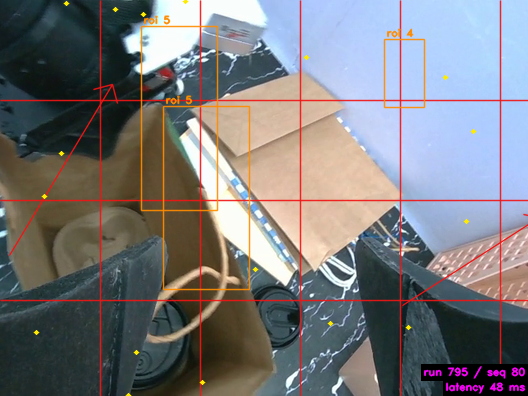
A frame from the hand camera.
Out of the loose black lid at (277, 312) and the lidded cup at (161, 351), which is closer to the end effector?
the lidded cup
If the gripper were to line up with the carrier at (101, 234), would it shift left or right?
left
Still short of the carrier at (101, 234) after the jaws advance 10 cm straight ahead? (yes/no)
yes
